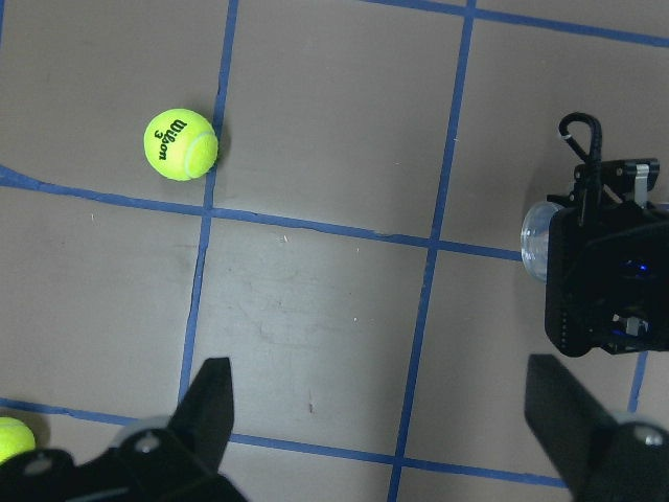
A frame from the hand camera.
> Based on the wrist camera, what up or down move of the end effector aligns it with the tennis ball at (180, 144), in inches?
Up 2.8 inches
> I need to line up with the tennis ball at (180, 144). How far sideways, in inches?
Left 6.4 inches
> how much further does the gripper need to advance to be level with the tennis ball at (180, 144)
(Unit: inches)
11.6 inches
